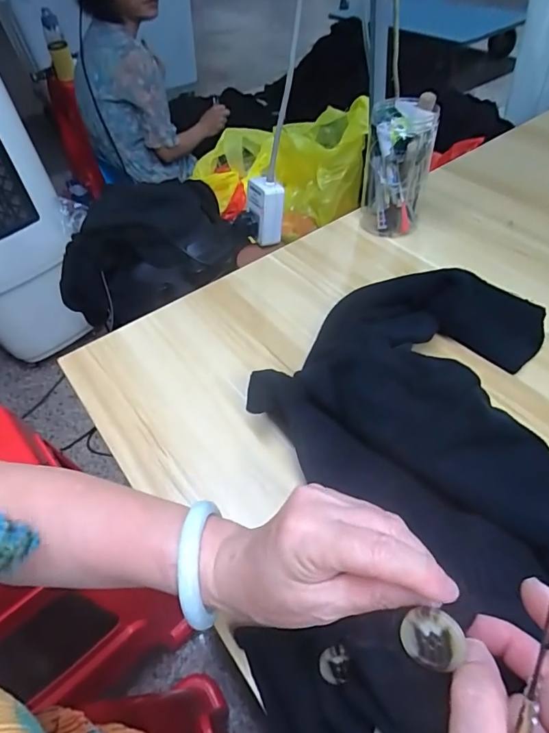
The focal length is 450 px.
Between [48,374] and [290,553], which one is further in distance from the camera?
[48,374]

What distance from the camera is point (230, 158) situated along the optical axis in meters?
0.939

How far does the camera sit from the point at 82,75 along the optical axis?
1312 millimetres

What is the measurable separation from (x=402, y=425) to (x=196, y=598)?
0.194m

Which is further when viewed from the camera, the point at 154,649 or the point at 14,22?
the point at 14,22

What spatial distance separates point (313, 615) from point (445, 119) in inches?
106.14

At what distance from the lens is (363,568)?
194 millimetres

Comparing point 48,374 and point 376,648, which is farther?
point 48,374

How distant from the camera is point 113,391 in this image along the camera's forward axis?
1.606 ft

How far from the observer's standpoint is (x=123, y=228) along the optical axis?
73.0 centimetres

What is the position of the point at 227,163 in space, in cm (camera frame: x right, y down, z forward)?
(-9.7, -42.2, 94.4)

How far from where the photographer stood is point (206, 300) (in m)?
0.578

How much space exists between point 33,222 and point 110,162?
0.465m

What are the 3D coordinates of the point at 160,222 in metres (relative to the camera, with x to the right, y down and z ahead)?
(-0.184, -0.233, 0.734)

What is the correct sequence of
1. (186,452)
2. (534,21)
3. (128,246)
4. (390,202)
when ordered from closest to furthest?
(186,452) < (390,202) < (128,246) < (534,21)

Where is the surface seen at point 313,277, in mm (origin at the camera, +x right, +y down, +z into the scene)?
(50, -117, 594)

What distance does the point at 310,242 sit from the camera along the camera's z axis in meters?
0.646

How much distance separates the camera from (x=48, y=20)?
63.30 inches

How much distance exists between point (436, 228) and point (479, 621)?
0.553 meters

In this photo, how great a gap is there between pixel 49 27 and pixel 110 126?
658 mm

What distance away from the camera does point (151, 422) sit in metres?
0.458

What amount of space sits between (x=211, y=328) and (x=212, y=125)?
49.54 inches

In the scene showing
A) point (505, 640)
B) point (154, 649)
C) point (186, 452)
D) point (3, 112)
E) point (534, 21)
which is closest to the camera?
point (505, 640)
